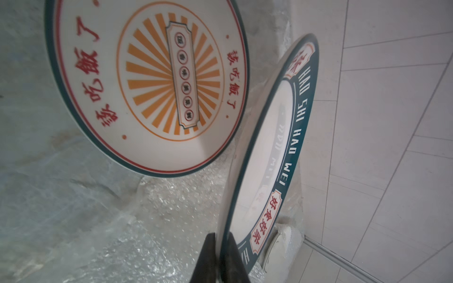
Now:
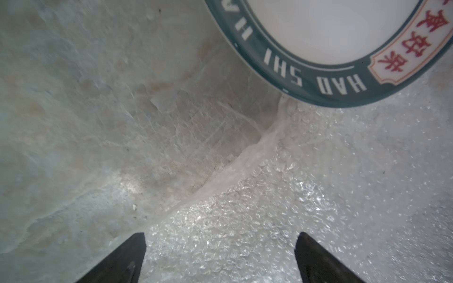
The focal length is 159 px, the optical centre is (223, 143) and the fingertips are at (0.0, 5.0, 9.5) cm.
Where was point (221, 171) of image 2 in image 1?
[63, 247]
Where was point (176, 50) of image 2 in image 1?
[19, 135]
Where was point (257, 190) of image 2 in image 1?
[105, 261]
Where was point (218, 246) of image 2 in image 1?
out of view
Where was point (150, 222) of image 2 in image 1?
out of view
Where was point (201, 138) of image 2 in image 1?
[38, 219]
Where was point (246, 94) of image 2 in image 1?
[105, 177]
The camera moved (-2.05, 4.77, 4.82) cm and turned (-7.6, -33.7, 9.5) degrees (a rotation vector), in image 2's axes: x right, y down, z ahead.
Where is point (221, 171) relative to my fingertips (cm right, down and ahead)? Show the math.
Match in image 1: (63, 247)
Lens distortion: small
Corrected for the turn = (63, 247) rotated by (7.6, 33.7, -9.5) degrees = (206, 208)
Shift in y = 208 - 171 = 37 px
Pixels from centre = 208 - 143 = 65 px
Depth = (focal length * move down - pixels from centre * move ahead) / shift = (159 * 4.77 - 65 * 4.82) / 37 = (758.43 - 313.3) / 37 = 445.13 / 37 = 12.0 cm
Right of the camera = (x - centre x) * depth / focal length = (221 - 223) * 12.0 / 159 = -0.2 cm
Down from the camera = (y - centre y) * depth / focal length = (171 - 143) * 12.0 / 159 = 2.1 cm
Offset = (right, down, depth) - fingertips = (-0.2, 2.1, 12.0) - (0.0, 5.0, 9.5) = (-0.2, -2.9, 2.5) cm
Between the fingers? no
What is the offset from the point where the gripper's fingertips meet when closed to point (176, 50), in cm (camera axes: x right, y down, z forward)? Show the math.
Match in image 1: (19, 135)
Lens distortion: small
Corrected for the turn = (19, 135) rotated by (7.6, 33.7, -9.5) degrees = (169, 136)
Shift in y = 136 - 50 = 86 px
Pixels from centre = 136 - 143 = -7 px
Depth = (focal length * move down - pixels from centre * move ahead) / shift = (159 * 4.77 - (-7) * 4.82) / 86 = (758.43 - (-33.74)) / 86 = 792.17 / 86 = 9.2 cm
Right of the camera ~ -2.7 cm
Down from the camera ~ -5.1 cm
Offset = (right, down, depth) - fingertips = (-2.7, -5.1, 9.2) - (0.0, 5.0, 9.5) = (-2.7, -10.1, -0.3) cm
Between the fingers? no
